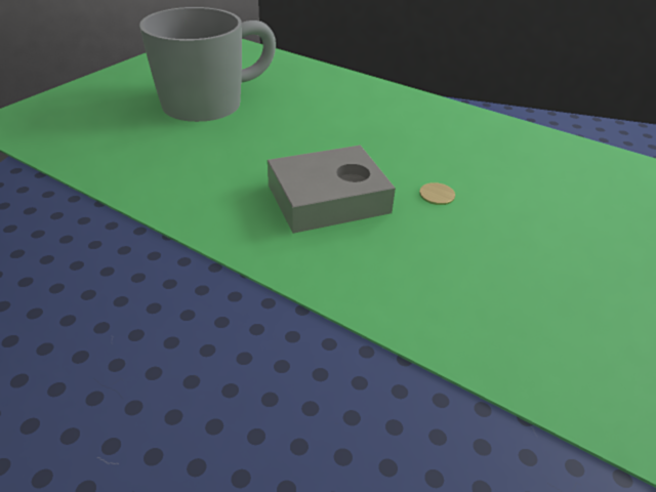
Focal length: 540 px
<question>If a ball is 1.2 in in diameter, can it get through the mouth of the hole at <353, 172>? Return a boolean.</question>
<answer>false</answer>
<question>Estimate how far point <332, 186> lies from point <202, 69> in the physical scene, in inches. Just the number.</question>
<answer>5.5</answer>
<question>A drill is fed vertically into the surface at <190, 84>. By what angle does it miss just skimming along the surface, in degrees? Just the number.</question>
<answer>5</answer>
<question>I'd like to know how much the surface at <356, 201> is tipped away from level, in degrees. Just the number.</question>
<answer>89</answer>
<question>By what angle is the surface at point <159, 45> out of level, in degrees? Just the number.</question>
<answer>88</answer>
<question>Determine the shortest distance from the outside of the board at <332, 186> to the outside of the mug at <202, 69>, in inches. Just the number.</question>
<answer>3.7</answer>
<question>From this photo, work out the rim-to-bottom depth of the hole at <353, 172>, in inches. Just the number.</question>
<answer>0.3</answer>
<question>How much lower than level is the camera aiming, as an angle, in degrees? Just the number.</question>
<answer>40</answer>
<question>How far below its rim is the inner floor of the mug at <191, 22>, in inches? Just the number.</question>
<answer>2.2</answer>
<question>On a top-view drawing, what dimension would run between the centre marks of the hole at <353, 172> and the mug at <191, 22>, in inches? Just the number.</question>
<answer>6.5</answer>
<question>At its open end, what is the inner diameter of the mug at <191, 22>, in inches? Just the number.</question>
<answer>2.6</answer>
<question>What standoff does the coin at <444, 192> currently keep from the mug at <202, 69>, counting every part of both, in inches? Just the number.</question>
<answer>6.3</answer>
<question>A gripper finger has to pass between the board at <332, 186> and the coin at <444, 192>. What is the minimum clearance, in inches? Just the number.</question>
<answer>1.0</answer>
